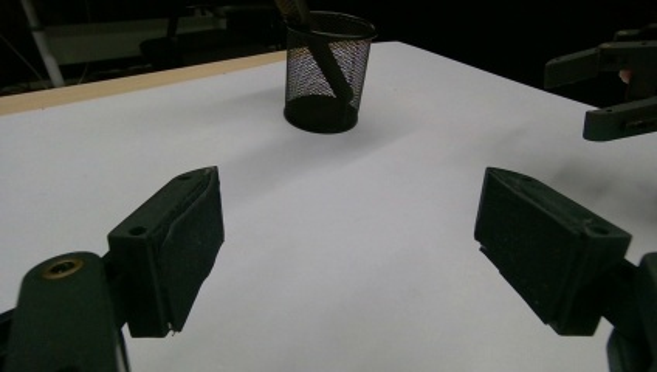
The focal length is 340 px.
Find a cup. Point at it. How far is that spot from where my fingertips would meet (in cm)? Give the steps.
Where the fingertips would meet: pixel (358, 192), depth ≈ 11.2 cm
Cup: pixel (327, 48), depth ≈ 29.6 cm
Ahead = object depth − fingertip depth = 29.6 − 11.2 = 18.4 cm
Right of the fingertips ≈ -1.0 cm
Down from the fingertips ≈ -12.3 cm
Total distance = √(ahead² + right² + down²) = √(18.4² + (-1.0)² + (-12.3)²) = 22.2 cm
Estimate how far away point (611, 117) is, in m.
0.22
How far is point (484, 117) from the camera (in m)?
0.43
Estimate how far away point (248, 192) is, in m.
0.26
